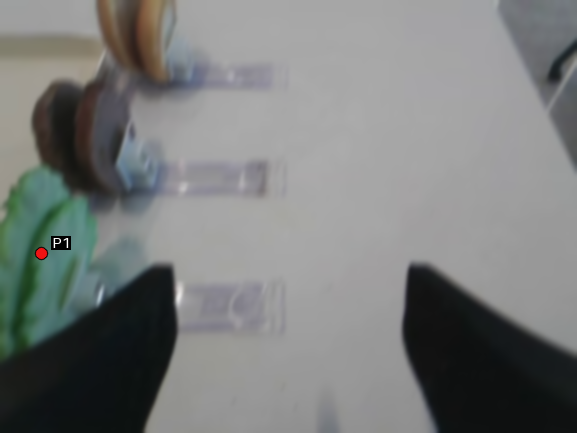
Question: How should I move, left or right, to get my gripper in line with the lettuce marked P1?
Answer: Left.

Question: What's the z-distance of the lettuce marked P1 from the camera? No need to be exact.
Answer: About 245 millimeters.

